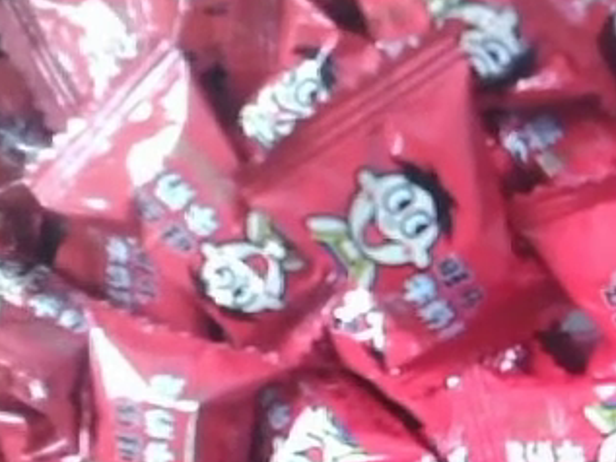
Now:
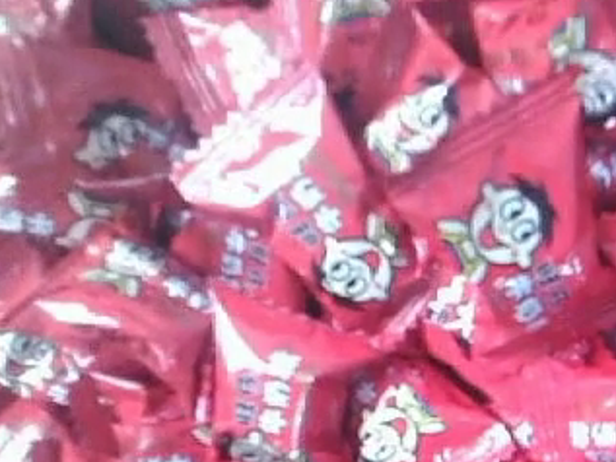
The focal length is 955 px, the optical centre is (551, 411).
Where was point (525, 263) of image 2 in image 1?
[422, 261]
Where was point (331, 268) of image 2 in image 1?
[213, 276]
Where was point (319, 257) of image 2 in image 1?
[197, 264]
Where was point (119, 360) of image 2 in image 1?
out of view
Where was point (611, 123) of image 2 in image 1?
[519, 86]
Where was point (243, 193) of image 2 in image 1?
[104, 194]
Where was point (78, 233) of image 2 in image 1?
out of view
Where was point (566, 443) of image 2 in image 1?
out of view
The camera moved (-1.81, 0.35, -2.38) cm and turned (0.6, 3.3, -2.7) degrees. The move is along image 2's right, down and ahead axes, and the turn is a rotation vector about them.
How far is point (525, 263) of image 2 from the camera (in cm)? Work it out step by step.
Same point in image 1: (422, 261)
Lens distortion: small
With the camera's turn undone = (422, 261) rotated by (-0.6, -3.3, 2.7) degrees = (373, 263)
Disparity in x = 373 − 525 = -152 px
Pixels from centre = 373 − 551 = -178 px
Depth = (focal length × move right − pixels from centre × move ahead) / disparity = (955 × (-1.81) − (-178) × (-2.38)) / (-152) = (-1728.55 − 423.64) / (-152) = -2152.19 / (-152) = 14.2 cm
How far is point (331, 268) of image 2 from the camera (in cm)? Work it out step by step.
Same point in image 1: (213, 276)
Lens distortion: small
With the camera's turn undone = (213, 276) rotated by (-0.6, -3.3, 2.7) degrees = (157, 266)
Disparity in x = 157 − 331 = -174 px
Pixels from centre = 157 − 551 = -394 px
Depth = (focal length × move right − pixels from centre × move ahead) / disparity = (955 × (-1.81) − (-394) × (-2.38)) / (-174) = (-1728.55 − 937.72) / (-174) = -2666.27 / (-174) = 15.3 cm
